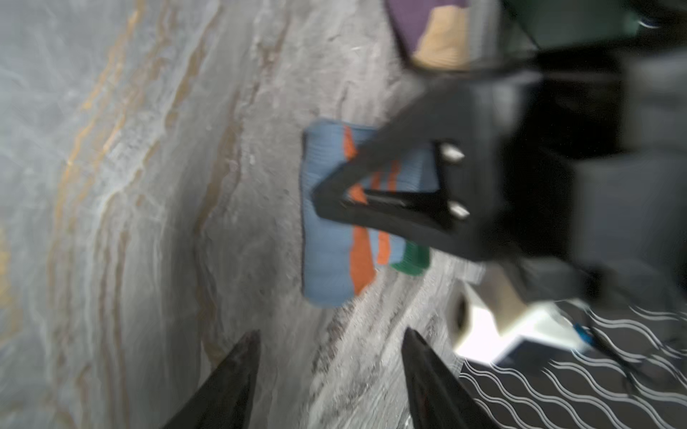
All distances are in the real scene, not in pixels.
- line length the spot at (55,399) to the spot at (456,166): 160 millimetres
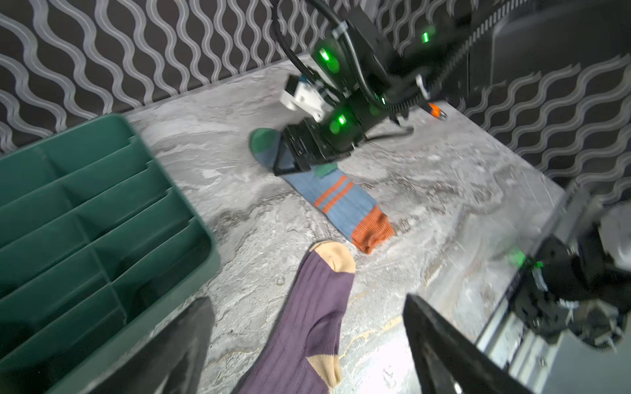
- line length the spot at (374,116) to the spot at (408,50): 73 millimetres
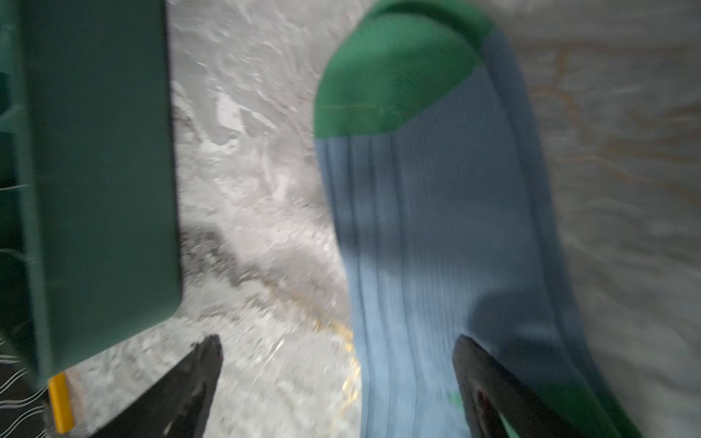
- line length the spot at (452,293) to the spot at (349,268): 51 millimetres
